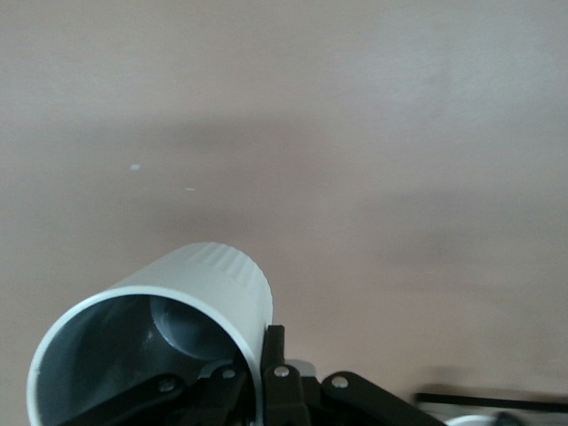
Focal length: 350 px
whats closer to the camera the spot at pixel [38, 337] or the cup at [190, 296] the cup at [190, 296]
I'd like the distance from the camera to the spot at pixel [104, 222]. 42 cm
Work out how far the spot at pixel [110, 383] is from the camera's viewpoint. 16 cm
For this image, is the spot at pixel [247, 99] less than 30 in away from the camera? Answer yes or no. yes
